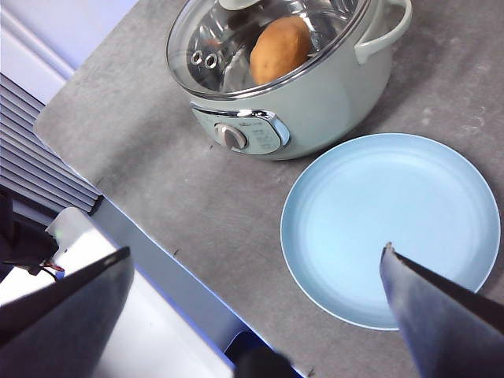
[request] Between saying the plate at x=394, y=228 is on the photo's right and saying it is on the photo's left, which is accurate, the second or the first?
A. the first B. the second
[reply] A.
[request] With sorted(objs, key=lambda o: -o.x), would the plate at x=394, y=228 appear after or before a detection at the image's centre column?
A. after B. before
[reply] B.
